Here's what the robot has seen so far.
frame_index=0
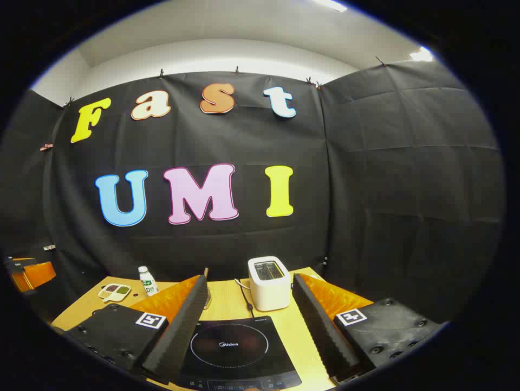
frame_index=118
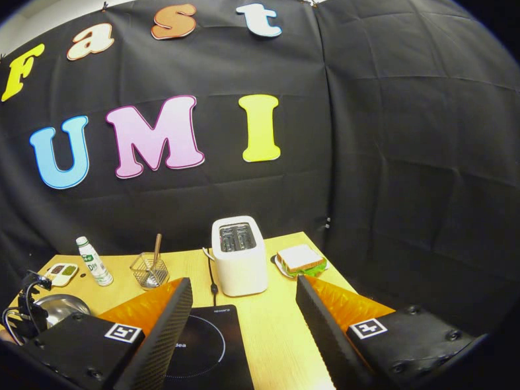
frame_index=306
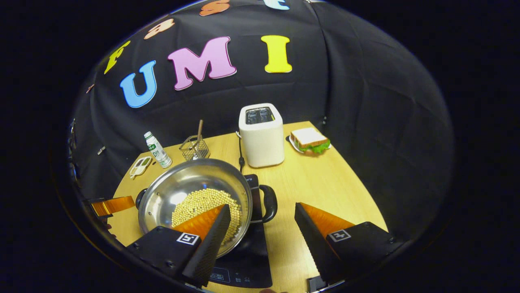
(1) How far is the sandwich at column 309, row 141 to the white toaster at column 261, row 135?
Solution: Roughly 18.3 centimeters.
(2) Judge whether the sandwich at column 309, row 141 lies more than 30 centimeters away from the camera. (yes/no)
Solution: yes
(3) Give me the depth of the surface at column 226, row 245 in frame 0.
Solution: 90.9 centimeters.
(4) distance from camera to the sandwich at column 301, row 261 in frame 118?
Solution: Estimated at 56.4 centimeters.
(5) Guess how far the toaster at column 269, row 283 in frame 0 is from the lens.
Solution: Close to 49.0 centimeters.
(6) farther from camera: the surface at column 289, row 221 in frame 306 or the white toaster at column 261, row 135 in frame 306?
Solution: The white toaster at column 261, row 135 in frame 306 is further away.
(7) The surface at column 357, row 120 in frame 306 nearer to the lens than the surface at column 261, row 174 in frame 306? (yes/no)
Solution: no
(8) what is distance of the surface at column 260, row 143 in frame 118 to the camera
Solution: The camera is 89.2 centimeters from the surface at column 260, row 143 in frame 118.
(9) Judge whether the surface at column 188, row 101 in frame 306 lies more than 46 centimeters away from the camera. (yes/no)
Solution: yes
